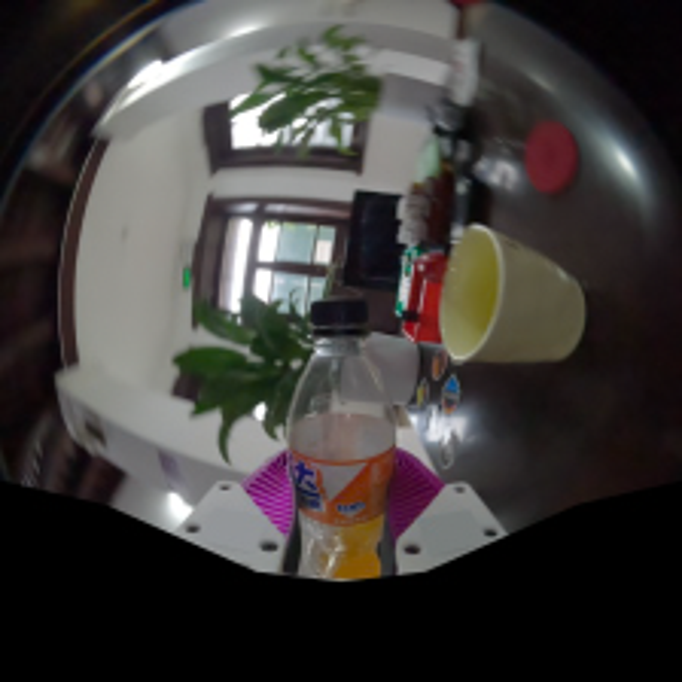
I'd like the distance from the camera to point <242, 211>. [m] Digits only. 3.44
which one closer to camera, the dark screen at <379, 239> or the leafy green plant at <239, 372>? leafy green plant
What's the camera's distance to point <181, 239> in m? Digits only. 3.18
